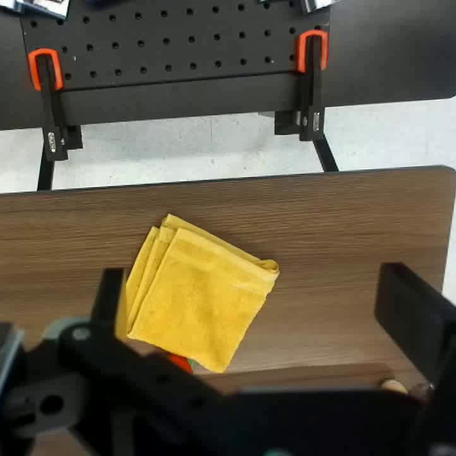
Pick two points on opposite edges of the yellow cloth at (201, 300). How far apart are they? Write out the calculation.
Real span ~ 17.7 cm
Edge pixels: (131, 269), (250, 322)
Apparent span = sqrt((250 - 131)**2 + (322 - 269)**2) = 130 px
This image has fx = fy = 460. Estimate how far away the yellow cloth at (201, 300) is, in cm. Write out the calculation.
Depth = focal length * real span / apparent span = 460 * 17.7 / 130 = 62.6 cm
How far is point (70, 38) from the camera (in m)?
0.457
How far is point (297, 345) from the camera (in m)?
0.655
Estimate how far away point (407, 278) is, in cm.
14.2
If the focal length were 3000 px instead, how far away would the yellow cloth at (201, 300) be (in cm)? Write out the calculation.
Depth = focal length * real span / apparent span = 3000 * 17.7 / 130 = 408.5 cm
